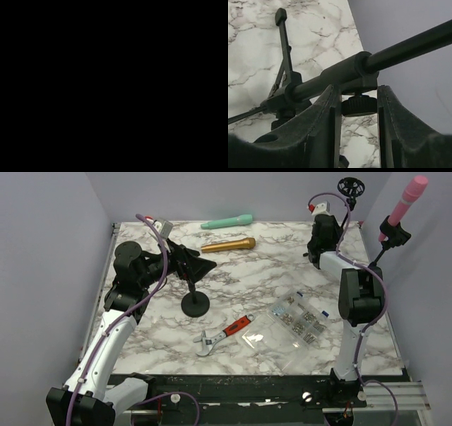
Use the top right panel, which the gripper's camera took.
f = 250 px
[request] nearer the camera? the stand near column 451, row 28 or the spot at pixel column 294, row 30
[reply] The nearer one is the stand near column 451, row 28.
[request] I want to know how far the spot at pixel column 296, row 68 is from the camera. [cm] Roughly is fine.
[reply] Somewhere near 30 centimetres.
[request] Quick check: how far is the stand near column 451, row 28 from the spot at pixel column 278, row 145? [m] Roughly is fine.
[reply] Around 0.08 metres.
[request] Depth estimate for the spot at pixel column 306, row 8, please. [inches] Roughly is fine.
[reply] Estimated at 13 inches.
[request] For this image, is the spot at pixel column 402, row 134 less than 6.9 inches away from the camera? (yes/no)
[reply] yes
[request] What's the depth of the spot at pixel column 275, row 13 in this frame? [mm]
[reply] It's 298 millimetres away.
